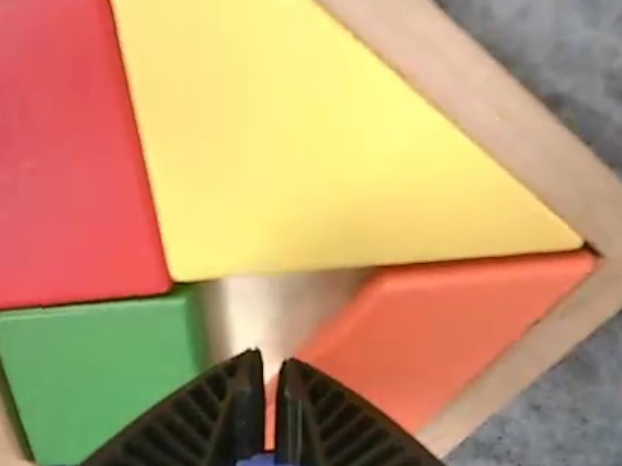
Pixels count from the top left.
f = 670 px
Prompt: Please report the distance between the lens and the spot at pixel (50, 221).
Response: 0.112m

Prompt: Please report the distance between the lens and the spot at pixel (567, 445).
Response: 0.140m

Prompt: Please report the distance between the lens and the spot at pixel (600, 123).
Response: 0.112m

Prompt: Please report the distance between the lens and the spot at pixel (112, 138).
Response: 0.107m

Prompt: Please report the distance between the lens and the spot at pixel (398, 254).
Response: 0.113m

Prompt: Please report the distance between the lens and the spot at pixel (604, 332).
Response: 0.129m

